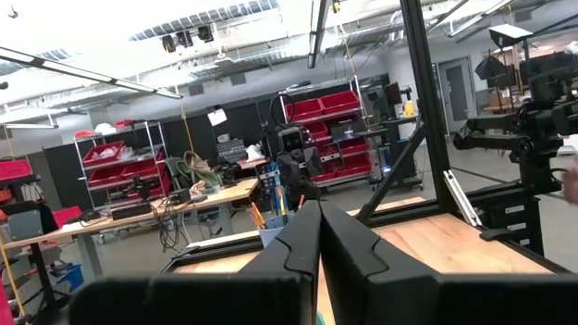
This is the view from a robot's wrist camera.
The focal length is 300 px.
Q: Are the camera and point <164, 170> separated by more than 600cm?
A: No
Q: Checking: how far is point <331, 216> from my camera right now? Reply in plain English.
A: The distance between the lens and point <331, 216> is 9.2cm.
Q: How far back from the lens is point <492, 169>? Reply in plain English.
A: Point <492, 169> lies at roughly 385.5cm from the camera.
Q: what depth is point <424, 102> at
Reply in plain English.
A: From the viewpoint of this photo, point <424, 102> is 72.5cm away.
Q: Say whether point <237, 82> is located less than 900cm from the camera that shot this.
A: Yes
